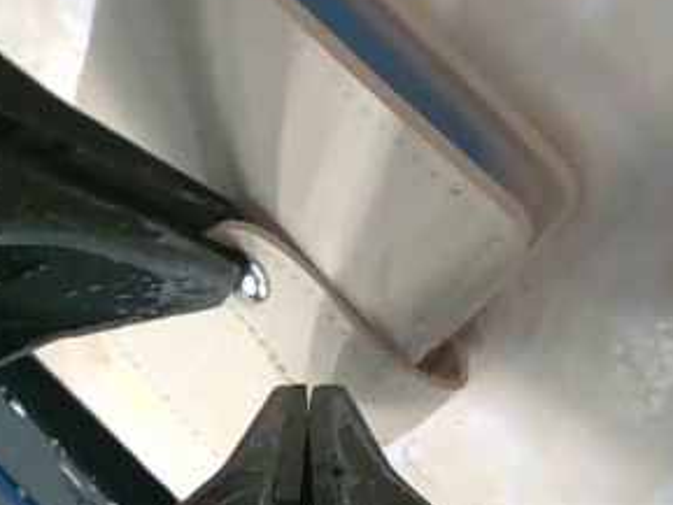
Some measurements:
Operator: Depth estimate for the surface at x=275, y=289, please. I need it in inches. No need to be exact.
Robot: 6 in.
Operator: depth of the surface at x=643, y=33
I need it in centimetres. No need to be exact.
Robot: 11 cm.
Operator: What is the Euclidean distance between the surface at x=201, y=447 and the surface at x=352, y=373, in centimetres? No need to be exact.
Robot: 10 cm.
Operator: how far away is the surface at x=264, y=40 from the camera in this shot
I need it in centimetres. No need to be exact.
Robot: 13 cm.
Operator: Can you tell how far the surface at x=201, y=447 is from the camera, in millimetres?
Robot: 247 mm.
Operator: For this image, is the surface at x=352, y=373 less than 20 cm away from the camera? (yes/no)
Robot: Yes.
